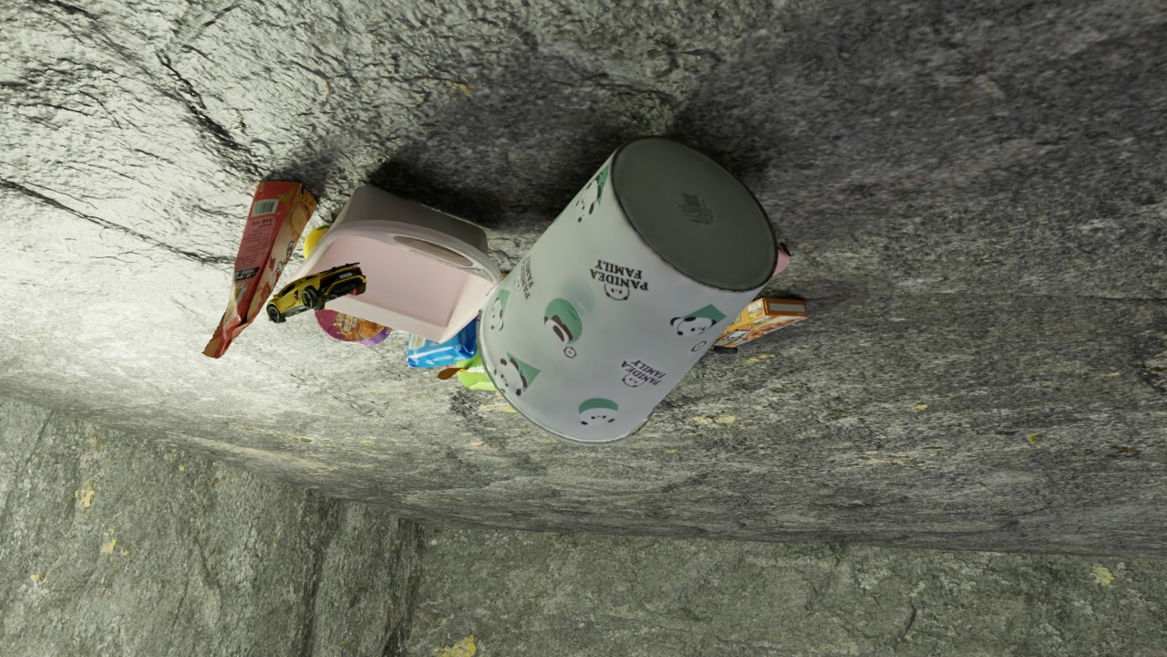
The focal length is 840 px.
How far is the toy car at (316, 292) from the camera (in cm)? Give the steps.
Endpoints: (265, 309), (365, 277)
Actual size ≈ 12.0 cm
Size in pixels = sqrt((365 - 265)^2 + (309 - 277)^2) = 105 px
Distance from the camera = focal length * actual size / size in pixels = 840 * 12.0 / 105 = 96.0 cm
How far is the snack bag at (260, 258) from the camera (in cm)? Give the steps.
Endpoints: (293, 181), (207, 356)
Actual size ≈ 22.6 cm
Size in pixels = sqrt((293 - 207)^2 + (356 - 181)^2) = 195 px
Distance from the camera = focal length * actual size / size in pixels = 840 * 22.6 / 195 = 97.4 cm
